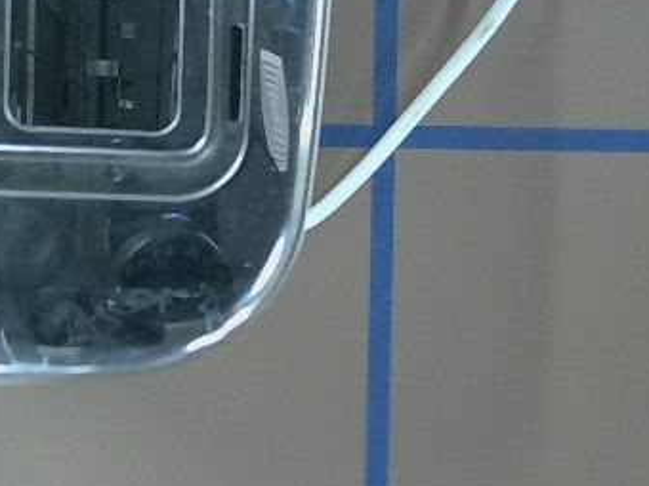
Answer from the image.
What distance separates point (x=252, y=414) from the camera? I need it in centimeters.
38.7 cm

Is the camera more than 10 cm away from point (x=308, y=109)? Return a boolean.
true

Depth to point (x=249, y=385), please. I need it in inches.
15.2 in

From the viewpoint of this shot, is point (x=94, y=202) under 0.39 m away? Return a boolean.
true

